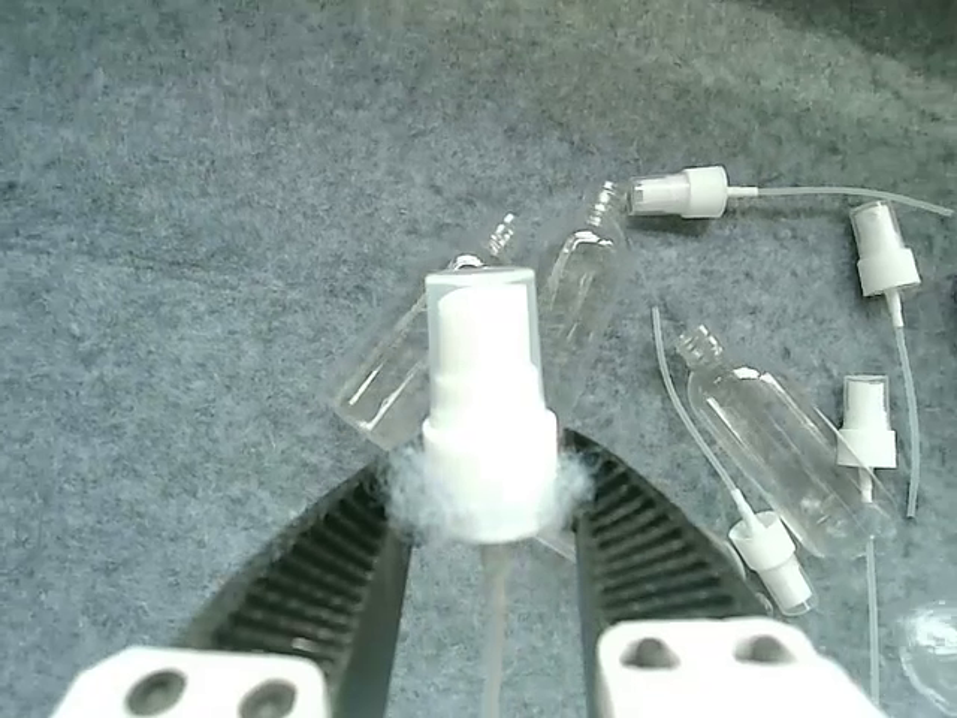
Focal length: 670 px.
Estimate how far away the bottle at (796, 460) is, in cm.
30.4
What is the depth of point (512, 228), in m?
0.32
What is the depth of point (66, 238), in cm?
30.9
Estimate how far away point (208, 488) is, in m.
0.30
